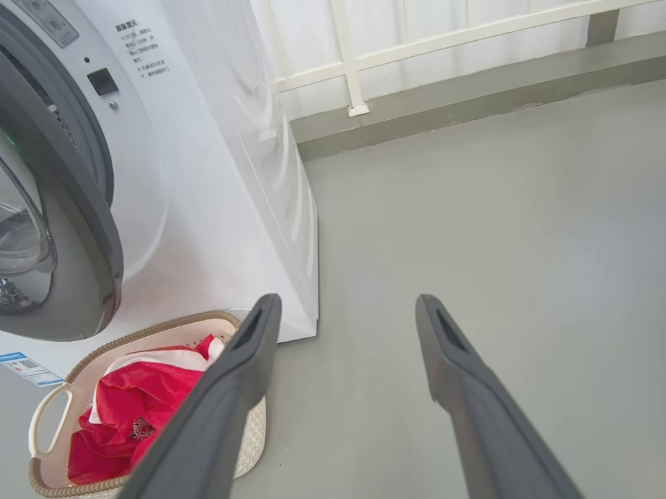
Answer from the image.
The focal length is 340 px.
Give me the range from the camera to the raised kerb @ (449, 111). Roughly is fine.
about 1.13m
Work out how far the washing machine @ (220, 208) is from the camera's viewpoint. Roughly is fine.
about 0.43m
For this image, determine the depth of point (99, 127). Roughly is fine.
about 0.38m
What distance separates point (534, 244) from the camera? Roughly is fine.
about 0.64m
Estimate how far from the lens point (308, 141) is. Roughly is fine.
about 1.18m
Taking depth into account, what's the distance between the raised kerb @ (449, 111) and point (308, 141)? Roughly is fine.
about 0.47m
